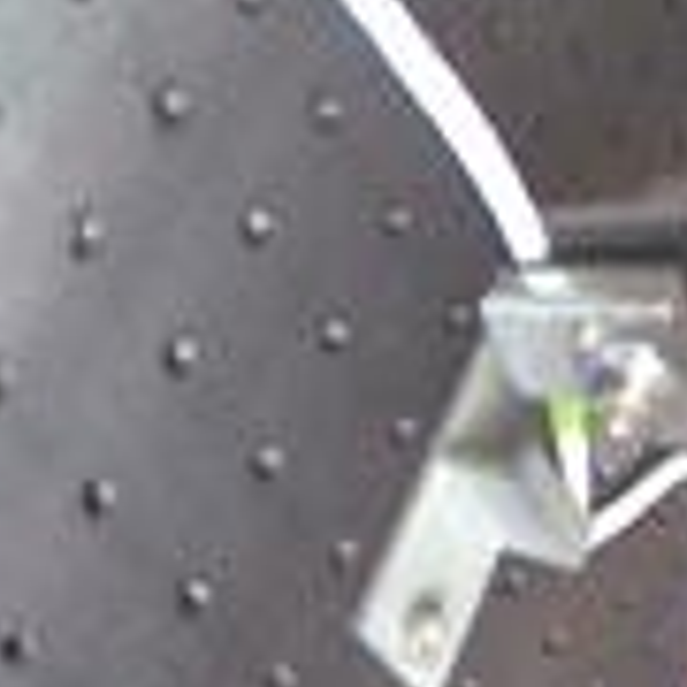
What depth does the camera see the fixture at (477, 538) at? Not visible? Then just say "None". About 7.4 in
